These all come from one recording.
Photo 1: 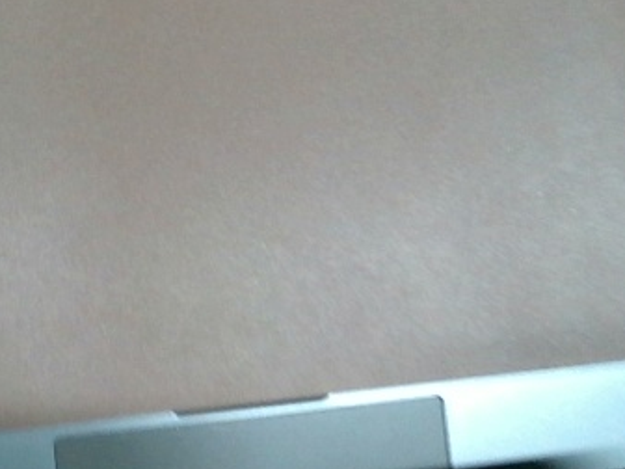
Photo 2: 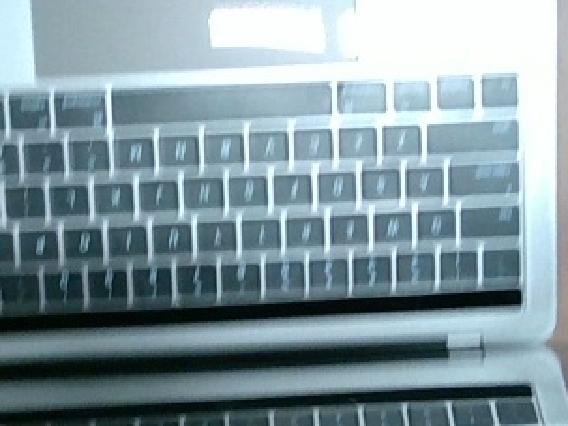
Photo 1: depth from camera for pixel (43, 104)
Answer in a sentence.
It's roughly 0.251 meters from the lens.
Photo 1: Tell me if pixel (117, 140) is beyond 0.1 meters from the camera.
yes
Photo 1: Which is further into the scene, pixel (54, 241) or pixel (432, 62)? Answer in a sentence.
My answer is pixel (432, 62).
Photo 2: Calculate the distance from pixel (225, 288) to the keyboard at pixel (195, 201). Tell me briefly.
Roughly 0.039 meters in a straight line.
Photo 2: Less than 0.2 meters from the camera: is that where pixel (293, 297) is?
no
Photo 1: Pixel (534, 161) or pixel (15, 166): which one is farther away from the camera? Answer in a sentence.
Pixel (534, 161) lies farther out.
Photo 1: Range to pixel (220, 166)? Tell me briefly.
Approximately 0.261 meters.
